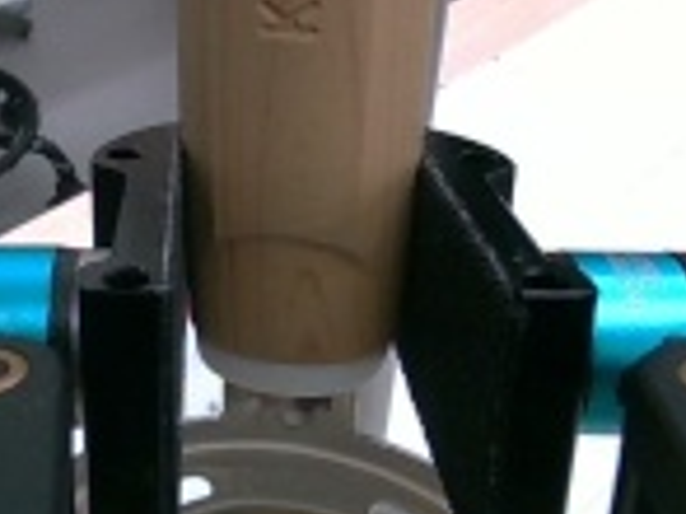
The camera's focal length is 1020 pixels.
<question>If I'm looking through this camera, how far away is the surface at (49, 72)?</question>
<answer>approximately 177.9 cm</answer>
<question>Depth to the surface at (137, 86), please.</question>
<answer>approximately 176.9 cm</answer>
<question>Camera-to-surface at (553, 175) range?</question>
<answer>approximately 59.3 cm</answer>
